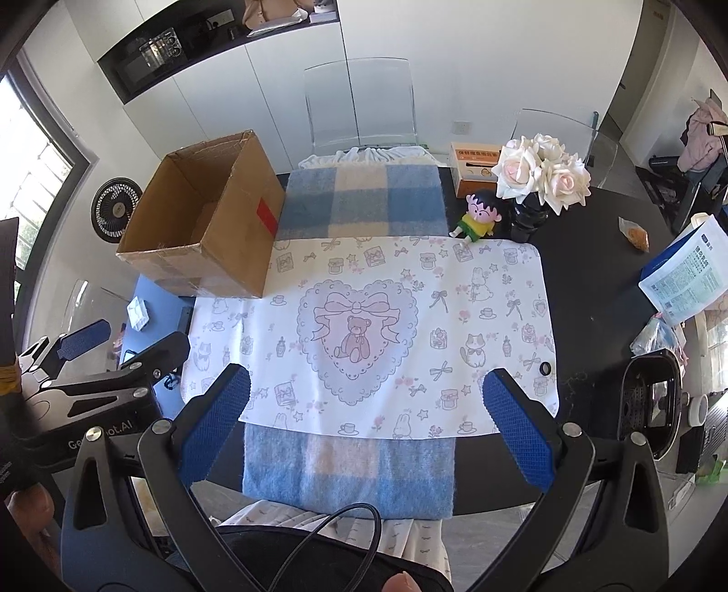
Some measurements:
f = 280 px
distance camera to the orange carton at (472, 168) ... 57 centimeters
the small cartoon figurine at (478, 221) distance to camera ... 53 centimeters
closer: the blue-and-cream plaid blanket at (359, 205) or the spot at (498, 330) ... The spot at (498, 330)
Distance (the small cartoon figurine at (478, 221), the spot at (139, 391)) ... 58 centimeters
